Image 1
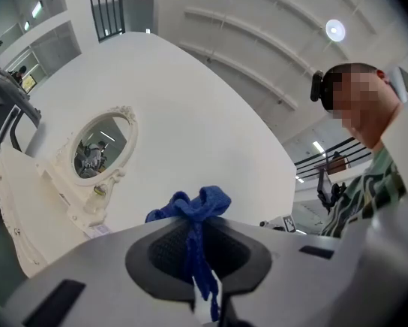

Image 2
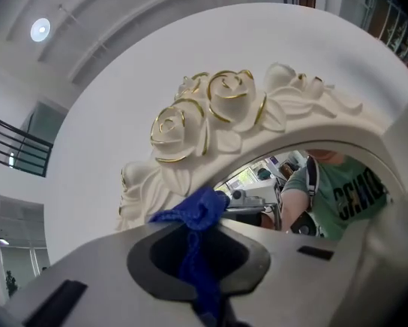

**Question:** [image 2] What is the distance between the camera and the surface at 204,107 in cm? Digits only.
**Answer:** 7.8

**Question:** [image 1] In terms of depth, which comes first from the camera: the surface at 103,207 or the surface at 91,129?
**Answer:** surface at 103,207

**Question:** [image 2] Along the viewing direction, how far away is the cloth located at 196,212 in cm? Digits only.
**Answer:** 8.6

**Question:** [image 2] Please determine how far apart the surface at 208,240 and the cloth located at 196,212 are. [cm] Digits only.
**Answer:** 2.7

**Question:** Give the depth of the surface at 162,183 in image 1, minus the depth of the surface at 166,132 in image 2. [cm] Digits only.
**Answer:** 61.9

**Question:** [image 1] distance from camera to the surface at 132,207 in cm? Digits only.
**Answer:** 59.7

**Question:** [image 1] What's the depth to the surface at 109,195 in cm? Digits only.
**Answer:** 55.9

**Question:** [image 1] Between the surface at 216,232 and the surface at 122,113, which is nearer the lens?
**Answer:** surface at 216,232

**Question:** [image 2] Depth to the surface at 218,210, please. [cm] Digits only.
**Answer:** 9.2

